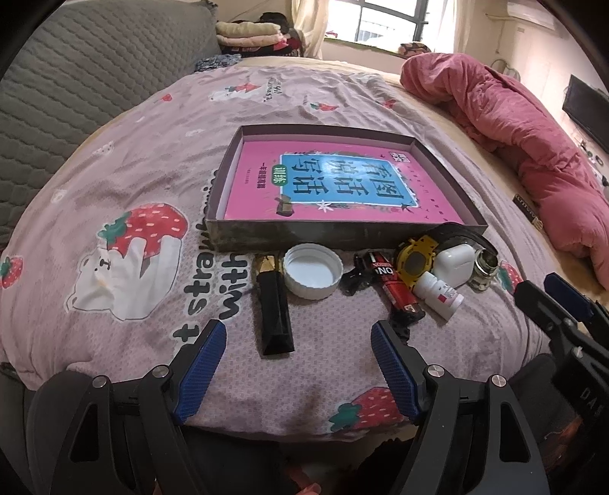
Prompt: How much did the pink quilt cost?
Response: I can't tell from the photo.

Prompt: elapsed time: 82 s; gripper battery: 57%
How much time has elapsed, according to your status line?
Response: The elapsed time is 82 s.

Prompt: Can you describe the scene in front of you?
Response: I'm looking at a bed with a pale pinkish cover printed with strawberries and white cartoon animals. On it are a shallow box with a pink and blue book-like item inside, and a row of small things including a round white cap, a black-wrapped item and a white bottle. Behind them are a bunched-up pink quilt, a stack of folded fabric and a bright window.

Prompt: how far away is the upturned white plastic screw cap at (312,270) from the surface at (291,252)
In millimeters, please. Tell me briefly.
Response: Approximately 24 millimetres.

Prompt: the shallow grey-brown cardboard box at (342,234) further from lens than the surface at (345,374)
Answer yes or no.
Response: Yes

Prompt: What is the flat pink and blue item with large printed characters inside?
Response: A shallow box.

